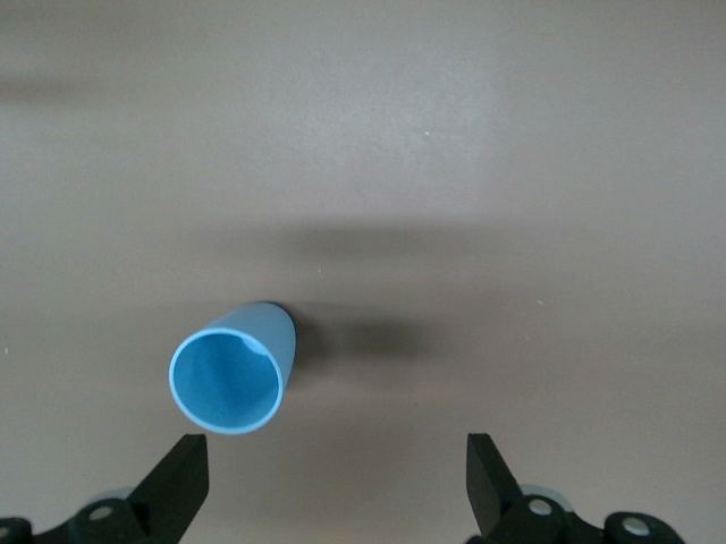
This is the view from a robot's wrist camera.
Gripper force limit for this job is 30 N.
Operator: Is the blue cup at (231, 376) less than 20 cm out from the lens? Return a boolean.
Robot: false
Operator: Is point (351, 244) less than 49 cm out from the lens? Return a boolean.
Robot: true
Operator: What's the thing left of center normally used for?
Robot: Holding drinks.
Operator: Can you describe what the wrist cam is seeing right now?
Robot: A light blue cup sits on a plain grey surface, left of center, with its open end facing the camera. Two black gripper fingers come in from the bottom corners. Soft shadows fall across the surface and nothing is held between the fingers.
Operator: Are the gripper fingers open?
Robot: Yes, they're spread apart.
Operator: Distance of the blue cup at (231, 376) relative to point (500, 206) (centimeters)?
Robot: 26.5 cm
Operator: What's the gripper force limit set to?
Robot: The gripper force limit is 30 N.
